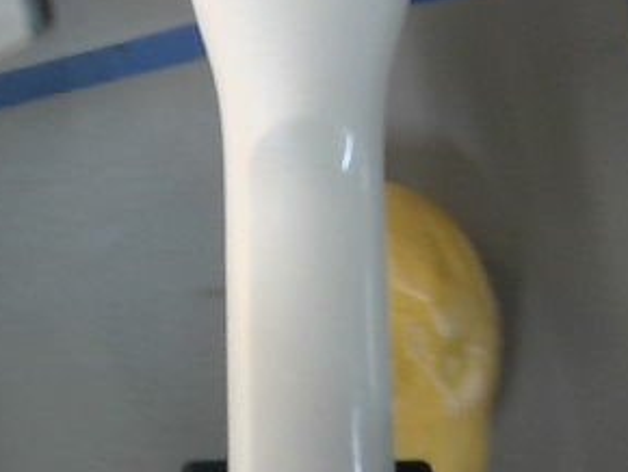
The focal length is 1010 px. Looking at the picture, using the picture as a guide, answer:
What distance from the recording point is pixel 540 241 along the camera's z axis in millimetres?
281

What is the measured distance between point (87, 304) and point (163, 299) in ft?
0.075

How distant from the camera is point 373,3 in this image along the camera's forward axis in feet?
0.459

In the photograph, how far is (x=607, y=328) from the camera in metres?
0.288

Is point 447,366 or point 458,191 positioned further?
point 458,191

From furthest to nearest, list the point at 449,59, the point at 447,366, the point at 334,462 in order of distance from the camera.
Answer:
the point at 449,59, the point at 447,366, the point at 334,462

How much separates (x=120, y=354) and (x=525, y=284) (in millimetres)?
118

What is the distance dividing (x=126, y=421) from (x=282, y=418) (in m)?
0.177

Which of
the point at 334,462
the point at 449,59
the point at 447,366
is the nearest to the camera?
the point at 334,462

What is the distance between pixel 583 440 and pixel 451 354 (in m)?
0.081

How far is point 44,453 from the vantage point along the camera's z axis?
30.8 cm

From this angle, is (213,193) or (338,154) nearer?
(338,154)

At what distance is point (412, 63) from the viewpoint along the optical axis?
26.8cm

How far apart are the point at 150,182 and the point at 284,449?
15.6cm

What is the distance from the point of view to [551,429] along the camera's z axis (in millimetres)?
297

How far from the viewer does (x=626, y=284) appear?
0.284 meters

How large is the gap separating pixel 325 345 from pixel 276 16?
0.149 feet

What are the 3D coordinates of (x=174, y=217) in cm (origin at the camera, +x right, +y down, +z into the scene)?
(-4.0, -0.5, 28.4)

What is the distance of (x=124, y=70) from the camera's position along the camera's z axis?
0.272m

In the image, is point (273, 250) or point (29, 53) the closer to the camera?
point (273, 250)

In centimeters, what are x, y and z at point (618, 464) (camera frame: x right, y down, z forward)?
(8.6, 6.5, 30.0)

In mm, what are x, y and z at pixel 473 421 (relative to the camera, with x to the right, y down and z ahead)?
(37, 43, 244)

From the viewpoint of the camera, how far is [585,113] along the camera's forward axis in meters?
0.271
